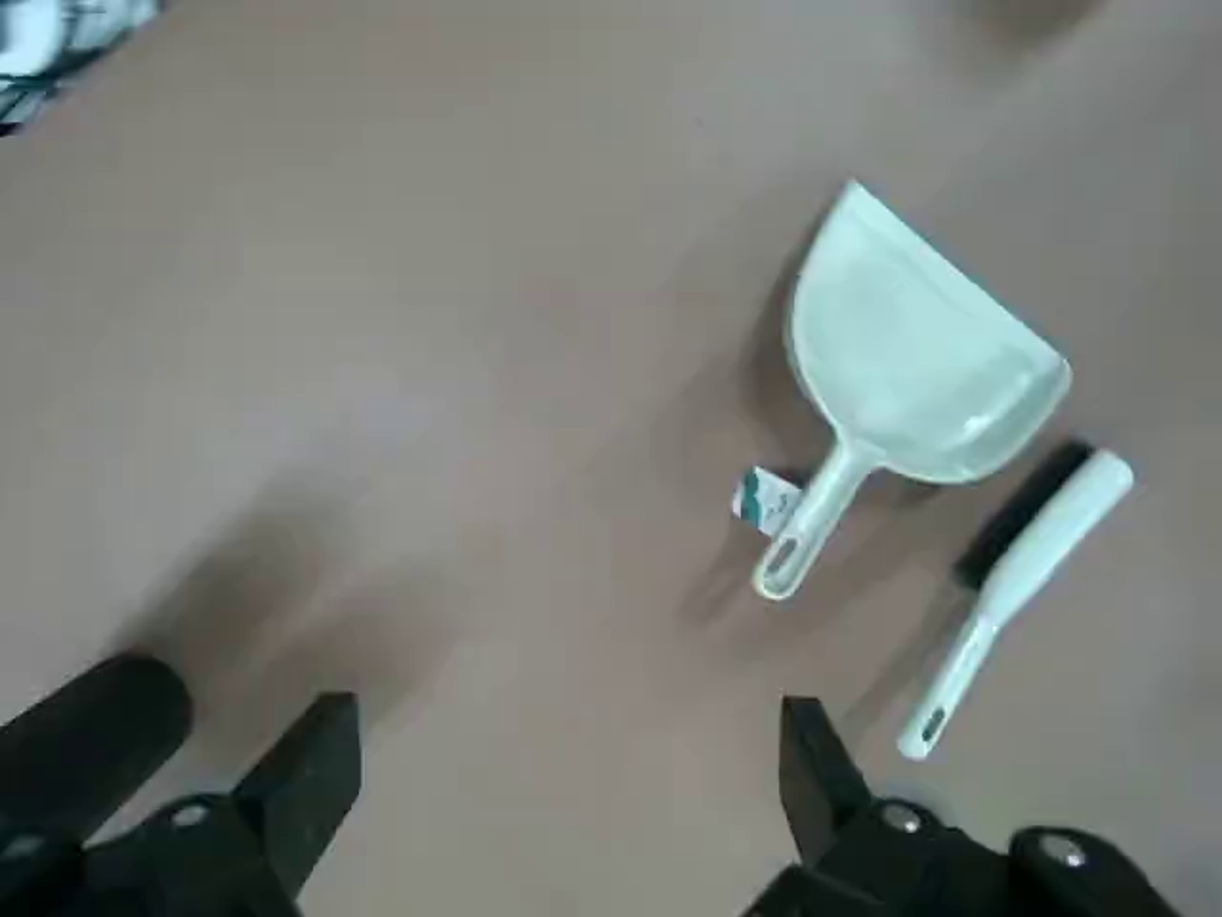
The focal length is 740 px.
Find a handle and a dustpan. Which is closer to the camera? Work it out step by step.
Handle: pixel (783, 568), depth ≈ 52.2 cm
Dustpan: pixel (930, 383), depth ≈ 58.9 cm
Comparison: 52.2 < 58.9
Closer: handle
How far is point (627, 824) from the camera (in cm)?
63.7
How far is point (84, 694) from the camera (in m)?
0.53
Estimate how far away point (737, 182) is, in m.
0.56
